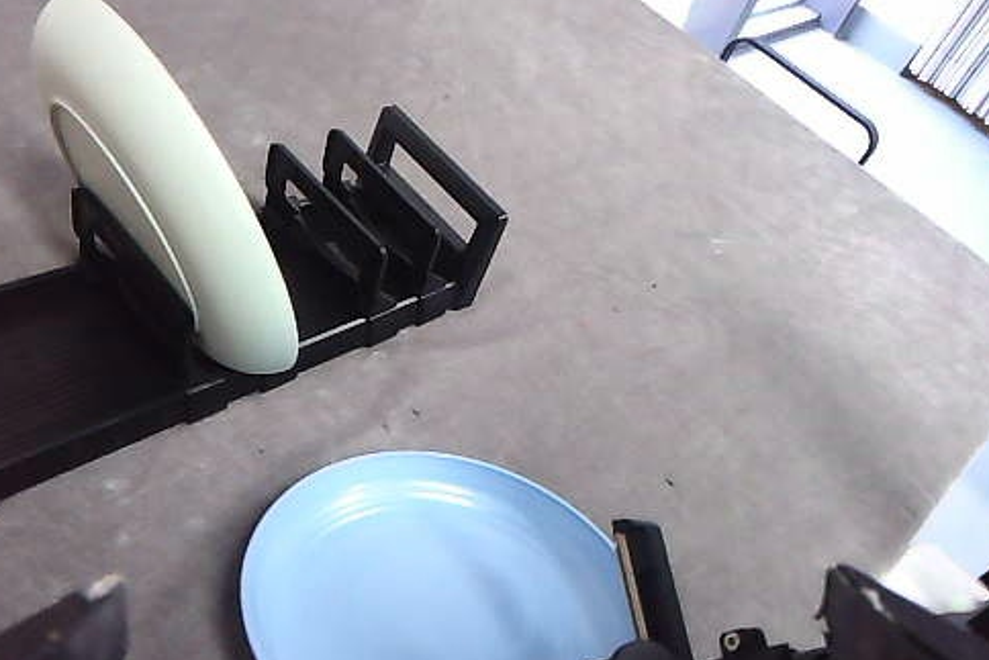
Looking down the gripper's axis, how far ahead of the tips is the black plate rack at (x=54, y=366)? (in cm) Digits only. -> 35.4
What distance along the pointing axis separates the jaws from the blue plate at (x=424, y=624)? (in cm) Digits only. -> 27.8
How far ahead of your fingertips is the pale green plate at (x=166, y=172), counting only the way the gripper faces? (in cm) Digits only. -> 26.9
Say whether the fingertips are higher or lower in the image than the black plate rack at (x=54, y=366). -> lower
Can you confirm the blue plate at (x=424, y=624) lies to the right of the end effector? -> no
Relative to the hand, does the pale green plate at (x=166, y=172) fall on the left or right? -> left
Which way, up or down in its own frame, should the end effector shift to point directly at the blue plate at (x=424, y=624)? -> down
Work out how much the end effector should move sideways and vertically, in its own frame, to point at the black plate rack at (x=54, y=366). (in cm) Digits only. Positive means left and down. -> [+22.3, +9.5]
